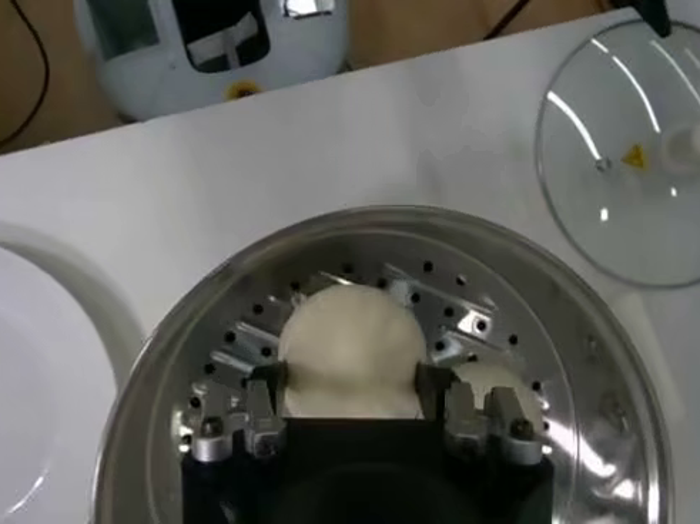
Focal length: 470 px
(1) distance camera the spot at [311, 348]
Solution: Around 233 millimeters.
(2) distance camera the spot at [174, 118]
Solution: Around 436 millimeters.
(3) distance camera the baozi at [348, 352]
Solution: Around 229 millimeters.
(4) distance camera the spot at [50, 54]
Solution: Around 1138 millimeters.
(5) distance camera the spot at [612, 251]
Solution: Around 511 millimeters.
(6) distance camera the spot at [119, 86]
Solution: Around 936 millimeters.
